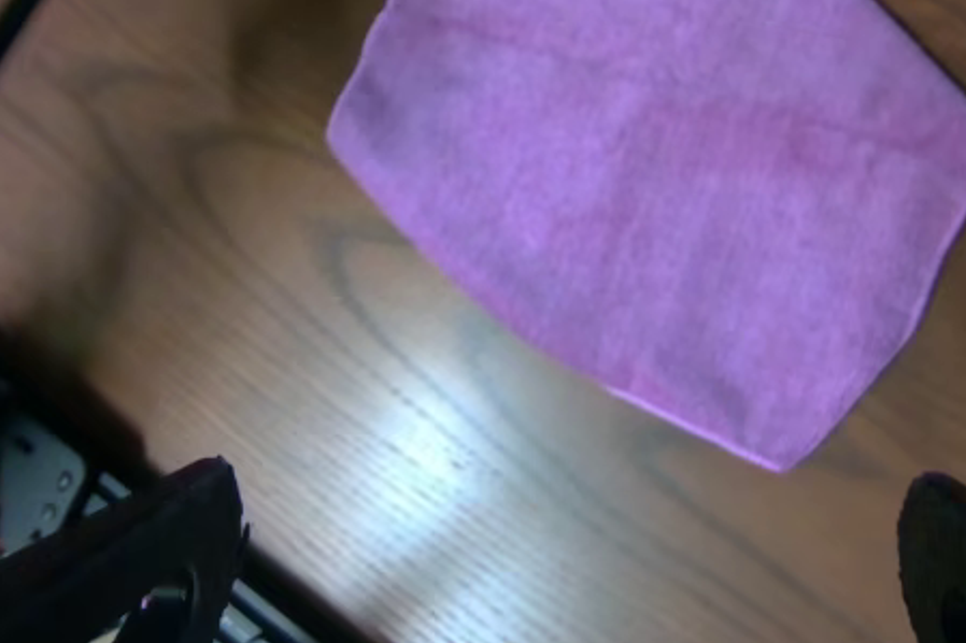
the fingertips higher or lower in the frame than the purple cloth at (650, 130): lower
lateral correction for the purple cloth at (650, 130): right
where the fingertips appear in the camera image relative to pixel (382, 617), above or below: above
